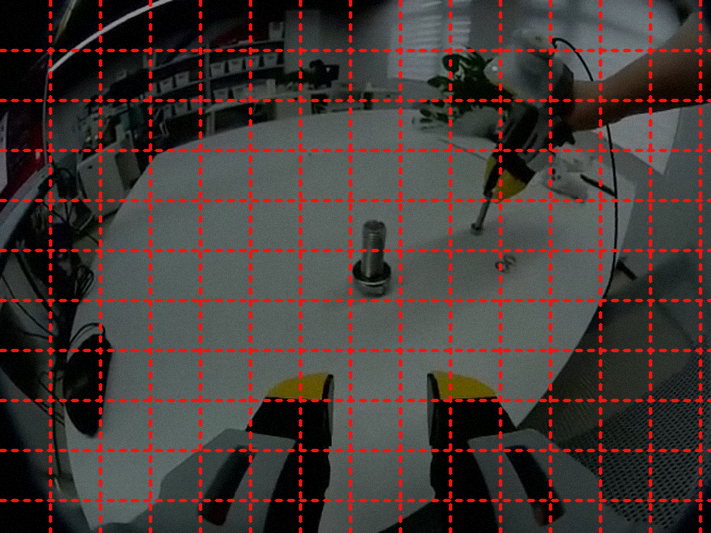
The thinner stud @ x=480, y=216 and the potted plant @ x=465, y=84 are 29.3 in apart.
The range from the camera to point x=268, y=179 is 17.5 in.
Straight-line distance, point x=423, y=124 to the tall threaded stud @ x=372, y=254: 28.5 in.
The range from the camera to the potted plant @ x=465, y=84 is 27.4 in.
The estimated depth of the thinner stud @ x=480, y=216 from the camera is 12.0 in.
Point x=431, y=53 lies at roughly 110.5 in from the camera.
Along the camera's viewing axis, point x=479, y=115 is 29.3 in out.
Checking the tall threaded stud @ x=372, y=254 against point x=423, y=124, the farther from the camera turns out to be point x=423, y=124.
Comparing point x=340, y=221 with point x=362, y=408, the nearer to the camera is point x=362, y=408.
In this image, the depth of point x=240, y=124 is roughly 151.5 in.
